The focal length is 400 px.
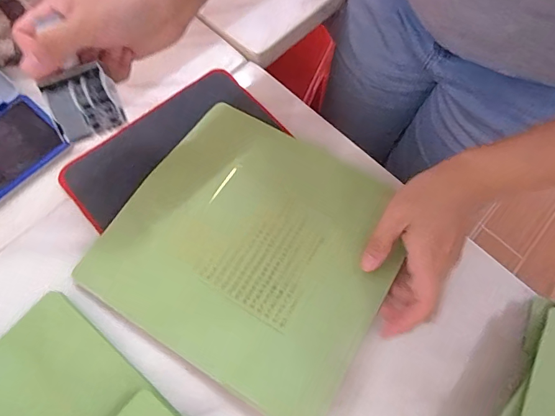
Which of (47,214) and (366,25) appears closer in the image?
(47,214)

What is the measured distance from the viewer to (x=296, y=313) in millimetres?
336

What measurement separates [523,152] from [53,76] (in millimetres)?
354

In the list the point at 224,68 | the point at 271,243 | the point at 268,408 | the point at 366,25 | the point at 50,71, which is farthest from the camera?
the point at 366,25

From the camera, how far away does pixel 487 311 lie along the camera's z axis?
0.385 m

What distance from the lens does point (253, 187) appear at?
0.376 meters

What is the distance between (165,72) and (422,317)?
0.364 meters

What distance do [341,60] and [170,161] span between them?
32.0 centimetres

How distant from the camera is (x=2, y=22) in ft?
1.282

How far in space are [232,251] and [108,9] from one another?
20.7 centimetres

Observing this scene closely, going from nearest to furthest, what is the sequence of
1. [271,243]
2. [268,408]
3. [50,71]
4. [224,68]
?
[50,71], [268,408], [271,243], [224,68]

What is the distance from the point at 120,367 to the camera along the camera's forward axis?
31.0cm

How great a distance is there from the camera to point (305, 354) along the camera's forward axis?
320 millimetres

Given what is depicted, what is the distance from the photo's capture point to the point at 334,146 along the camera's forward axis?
1.326 ft

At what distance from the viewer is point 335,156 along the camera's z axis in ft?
1.310

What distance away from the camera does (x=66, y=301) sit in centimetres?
32.8

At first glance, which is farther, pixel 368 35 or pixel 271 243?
pixel 368 35

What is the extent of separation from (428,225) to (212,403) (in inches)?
8.78

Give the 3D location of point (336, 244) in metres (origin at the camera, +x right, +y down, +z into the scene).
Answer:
(0.052, 0.033, 0.356)

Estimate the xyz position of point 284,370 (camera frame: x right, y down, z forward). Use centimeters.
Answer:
(0.5, 12.8, 31.4)

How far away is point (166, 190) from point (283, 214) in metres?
0.109

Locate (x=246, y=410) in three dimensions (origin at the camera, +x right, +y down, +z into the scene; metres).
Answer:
(-0.025, 0.163, 0.319)
